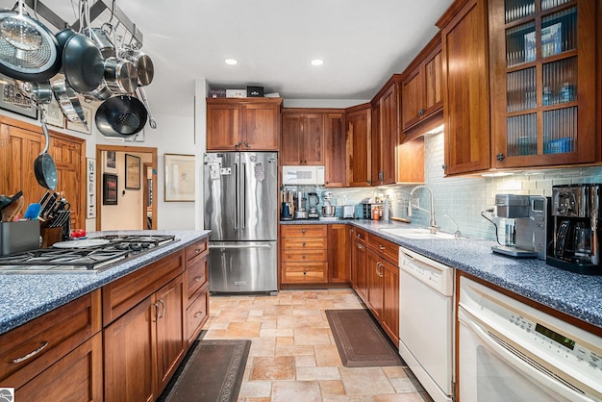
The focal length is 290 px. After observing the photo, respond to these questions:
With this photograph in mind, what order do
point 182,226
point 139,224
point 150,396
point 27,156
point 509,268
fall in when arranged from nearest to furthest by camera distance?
point 509,268
point 150,396
point 27,156
point 182,226
point 139,224

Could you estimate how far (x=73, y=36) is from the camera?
139 cm

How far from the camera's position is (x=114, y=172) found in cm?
537

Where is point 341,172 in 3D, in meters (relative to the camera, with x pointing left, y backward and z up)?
(-0.59, -4.17, 0.41)

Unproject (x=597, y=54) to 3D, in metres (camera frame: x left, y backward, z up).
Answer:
(-1.28, -1.24, 0.63)

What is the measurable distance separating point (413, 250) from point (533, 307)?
2.98ft

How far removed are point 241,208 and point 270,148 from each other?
2.75ft

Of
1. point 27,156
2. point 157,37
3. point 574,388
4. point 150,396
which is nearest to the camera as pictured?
point 574,388

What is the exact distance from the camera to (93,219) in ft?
15.4

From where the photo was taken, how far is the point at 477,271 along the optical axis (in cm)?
126

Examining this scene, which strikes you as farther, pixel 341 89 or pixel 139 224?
pixel 139 224

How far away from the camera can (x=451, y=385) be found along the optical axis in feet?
4.92

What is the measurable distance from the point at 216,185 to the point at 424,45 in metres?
2.72

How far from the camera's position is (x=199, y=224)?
12.1 ft

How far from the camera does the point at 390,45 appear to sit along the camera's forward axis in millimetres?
2812

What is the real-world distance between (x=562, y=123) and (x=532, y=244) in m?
0.60

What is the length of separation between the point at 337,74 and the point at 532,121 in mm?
2408

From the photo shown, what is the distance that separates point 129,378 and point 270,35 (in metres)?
2.70

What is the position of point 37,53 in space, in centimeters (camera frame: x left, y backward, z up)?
(118, -130, 66)

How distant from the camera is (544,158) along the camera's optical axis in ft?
4.65

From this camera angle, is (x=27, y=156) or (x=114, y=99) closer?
(x=114, y=99)

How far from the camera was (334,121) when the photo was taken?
4148 mm

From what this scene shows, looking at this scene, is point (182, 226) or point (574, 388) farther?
point (182, 226)
